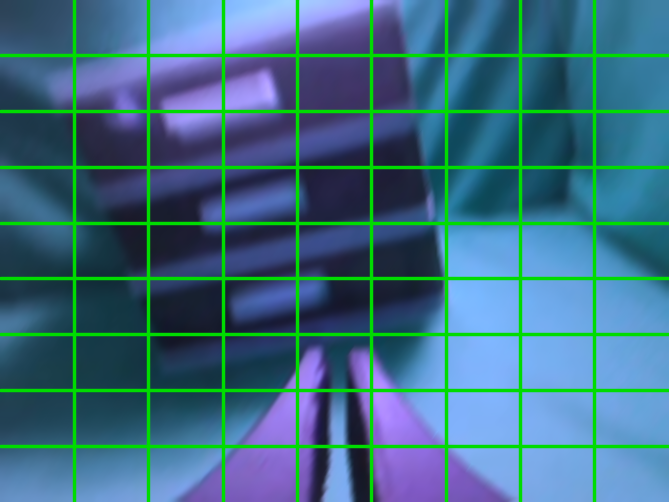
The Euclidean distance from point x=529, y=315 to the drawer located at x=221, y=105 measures three hundred forty-one millimetres.
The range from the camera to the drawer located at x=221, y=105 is four hundred sixty-nine millimetres.
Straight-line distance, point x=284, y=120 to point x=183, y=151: one hundred four millimetres.
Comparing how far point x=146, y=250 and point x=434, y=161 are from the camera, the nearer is point x=146, y=250.
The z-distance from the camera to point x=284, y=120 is four hundred seventy millimetres.
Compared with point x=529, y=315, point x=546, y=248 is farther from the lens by one hundred seven millimetres.
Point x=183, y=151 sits four hundred ninety millimetres from the camera.
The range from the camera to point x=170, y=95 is four hundred seventy millimetres.
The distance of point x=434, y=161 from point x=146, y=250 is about three hundred eighty-five millimetres.
